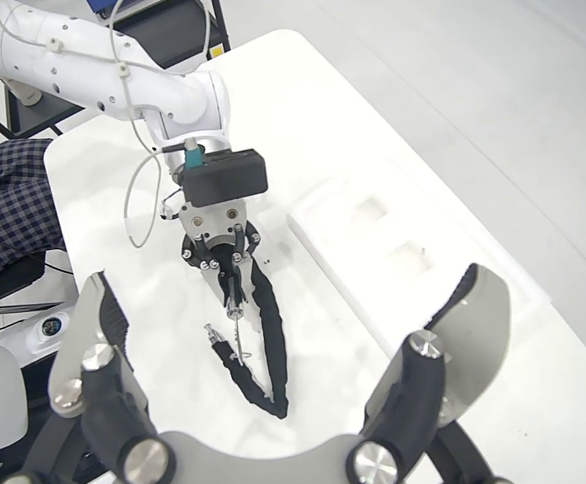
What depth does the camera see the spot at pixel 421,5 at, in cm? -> 157.4 cm
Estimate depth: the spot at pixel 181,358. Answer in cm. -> 41.5 cm
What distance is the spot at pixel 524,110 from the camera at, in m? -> 1.292 m
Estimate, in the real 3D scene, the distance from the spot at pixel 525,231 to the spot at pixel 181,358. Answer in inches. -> 47.3 in
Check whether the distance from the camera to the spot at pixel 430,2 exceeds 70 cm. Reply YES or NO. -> YES
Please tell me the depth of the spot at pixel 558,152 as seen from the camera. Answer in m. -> 1.208 m
